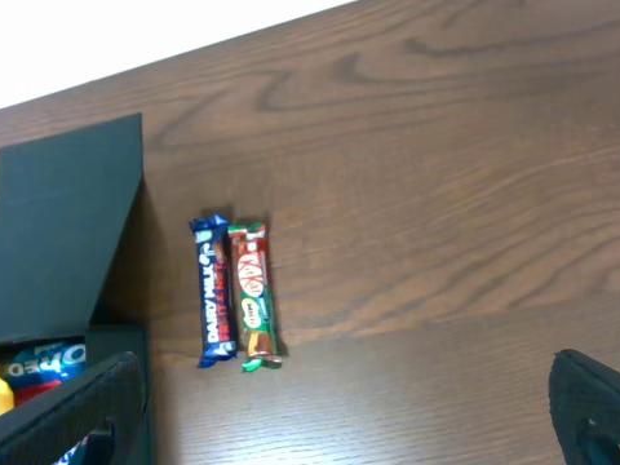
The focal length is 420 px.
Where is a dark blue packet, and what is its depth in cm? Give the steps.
Position in the image: (209, 227)
Endpoints: (209, 217), (218, 359)
Apparent size = √((218 − 209)² + (359 − 217)²) = 142 px
Real size ≈ 13.8 cm
Depth = focal length × real size / apparent size = 420 × 13.8 / 142 = 40.8 cm
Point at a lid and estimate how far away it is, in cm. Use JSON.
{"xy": [21, 292], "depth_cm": 40.1}
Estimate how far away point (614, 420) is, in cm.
7.0
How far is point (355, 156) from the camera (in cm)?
42.2
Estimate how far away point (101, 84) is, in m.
0.51
